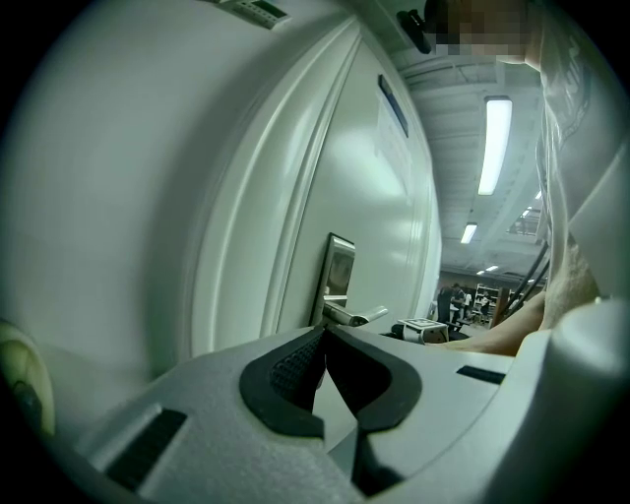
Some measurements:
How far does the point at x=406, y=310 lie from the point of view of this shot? It's roughly 27.7 in from the lens.
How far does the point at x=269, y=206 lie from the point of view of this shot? It's roughly 5.7 in from the lens.
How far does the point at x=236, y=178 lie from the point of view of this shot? It's roughly 4.2 in from the lens.
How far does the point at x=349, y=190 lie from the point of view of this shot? It's roughly 10.3 in from the lens.
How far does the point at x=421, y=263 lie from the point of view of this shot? It's roughly 32.4 in from the lens.
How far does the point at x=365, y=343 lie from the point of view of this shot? It's roughly 2.8 in from the lens.
